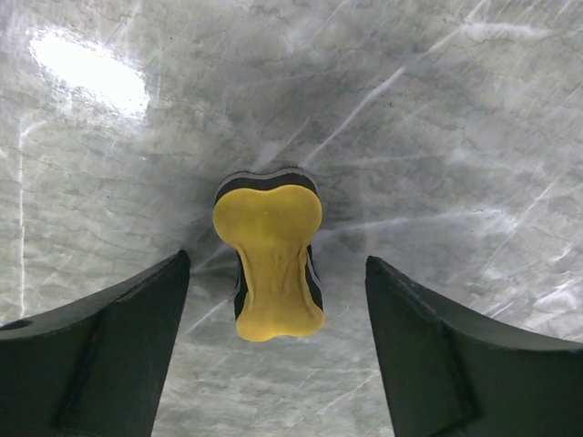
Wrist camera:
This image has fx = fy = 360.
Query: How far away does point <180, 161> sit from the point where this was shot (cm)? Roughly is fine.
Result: 13
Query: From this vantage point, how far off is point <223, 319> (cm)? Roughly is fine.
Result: 17
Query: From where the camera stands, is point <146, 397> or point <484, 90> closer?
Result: point <146, 397>
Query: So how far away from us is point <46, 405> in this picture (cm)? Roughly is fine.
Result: 6
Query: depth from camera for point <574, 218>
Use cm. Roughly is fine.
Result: 16
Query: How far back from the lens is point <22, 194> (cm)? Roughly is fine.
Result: 13
